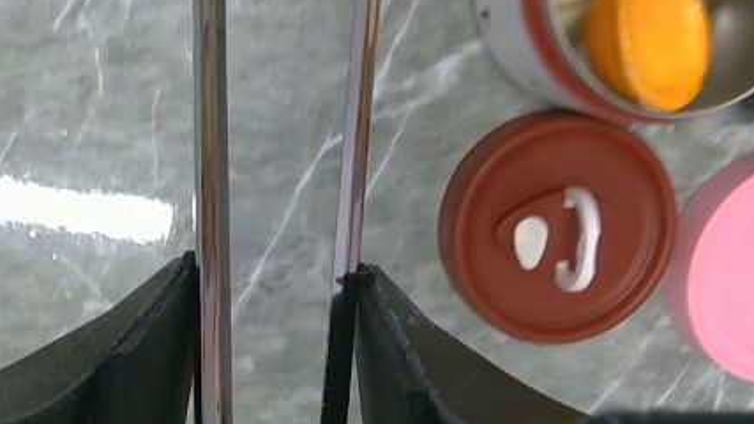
Horizontal alignment with the orange chunk @ (x=643, y=23) requires moving which way, left or right? Tell me briefly. To center on the orange chunk @ (x=643, y=23), the arm must translate right.
What is the depth gap between the gripper fingertips and the orange chunk @ (x=643, y=23), along the approach direction only (centimetres)? Tell me briefly. The along-axis distance from the fingertips to the orange chunk @ (x=643, y=23) works out to 13.4 cm.
